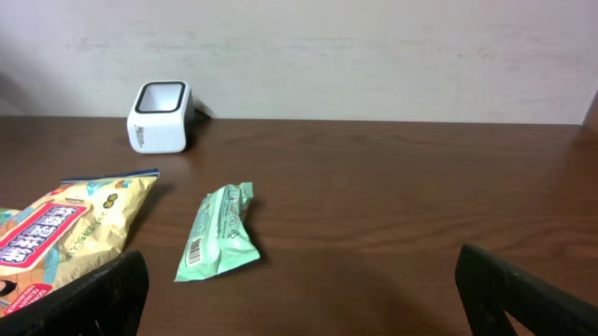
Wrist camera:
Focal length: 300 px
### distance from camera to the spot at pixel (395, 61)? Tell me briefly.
The spot at pixel (395, 61) sits 55.5 cm from the camera.

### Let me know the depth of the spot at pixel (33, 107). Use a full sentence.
Seen from the camera, the spot at pixel (33, 107) lies at a depth of 62.7 cm.

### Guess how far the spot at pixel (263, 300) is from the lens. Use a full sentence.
Along the camera's viewing axis, the spot at pixel (263, 300) is 27.1 cm out.

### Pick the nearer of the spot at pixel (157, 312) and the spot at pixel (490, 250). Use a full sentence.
Out of the spot at pixel (157, 312) and the spot at pixel (490, 250), closest to the camera is the spot at pixel (157, 312).

